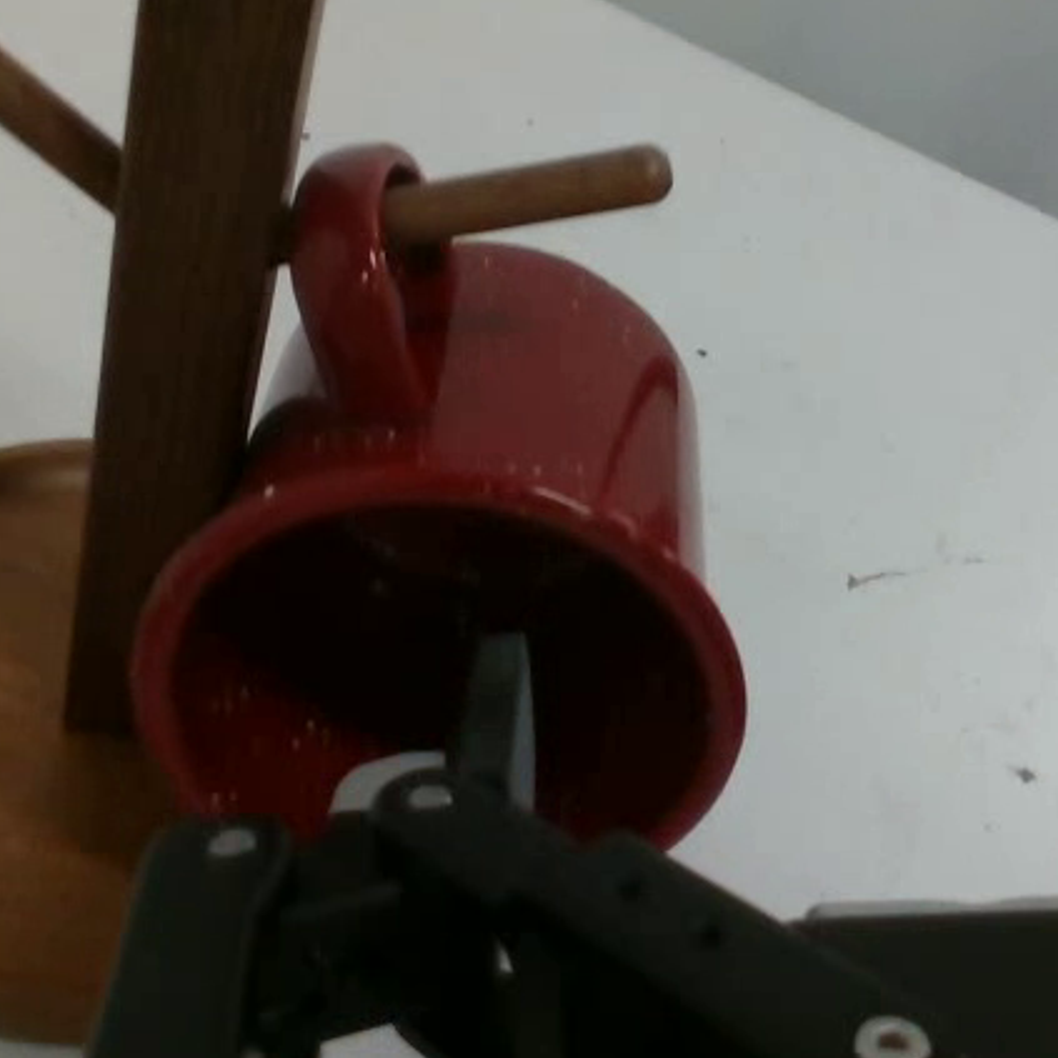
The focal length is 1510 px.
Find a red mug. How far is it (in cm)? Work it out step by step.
Location: (468, 466)
Edges: (246, 462), (732, 640)
Apparent size = sqrt((732 - 246)^2 + (640 - 462)^2) = 518 px
Actual size: about 8.2 cm
Depth = focal length * actual size / apparent size = 1510 * 8.2 / 518 = 23.9 cm
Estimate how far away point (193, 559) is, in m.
0.223
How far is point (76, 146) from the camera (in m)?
0.226
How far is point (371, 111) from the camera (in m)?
0.528
